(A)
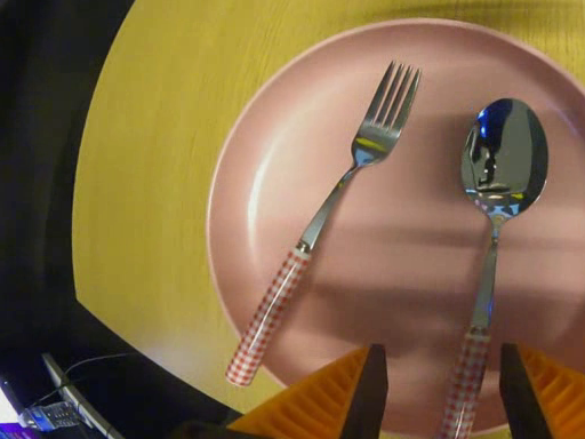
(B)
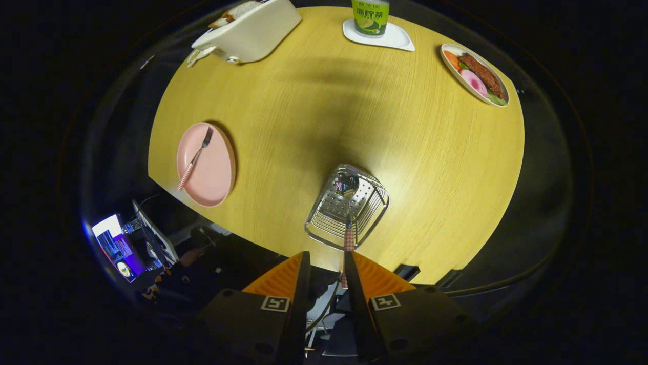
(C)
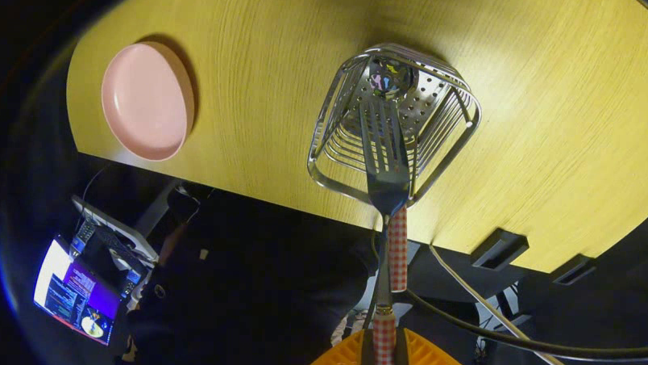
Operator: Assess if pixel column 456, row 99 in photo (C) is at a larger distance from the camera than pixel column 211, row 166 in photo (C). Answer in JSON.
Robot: {"answer": false}
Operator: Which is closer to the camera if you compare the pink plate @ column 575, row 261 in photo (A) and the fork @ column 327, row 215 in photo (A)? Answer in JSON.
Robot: {"answer": "pink plate"}
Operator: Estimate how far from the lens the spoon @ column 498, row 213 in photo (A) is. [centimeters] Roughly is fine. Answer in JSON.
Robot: {"answer_cm": 13}
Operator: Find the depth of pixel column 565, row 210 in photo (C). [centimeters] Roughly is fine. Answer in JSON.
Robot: {"answer_cm": 21}
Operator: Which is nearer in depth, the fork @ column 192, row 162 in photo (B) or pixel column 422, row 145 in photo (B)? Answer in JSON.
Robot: {"answer": "pixel column 422, row 145 in photo (B)"}
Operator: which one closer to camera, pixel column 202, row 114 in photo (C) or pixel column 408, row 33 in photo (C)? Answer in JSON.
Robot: {"answer": "pixel column 408, row 33 in photo (C)"}
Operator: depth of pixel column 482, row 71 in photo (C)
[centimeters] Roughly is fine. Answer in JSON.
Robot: {"answer_cm": 17}
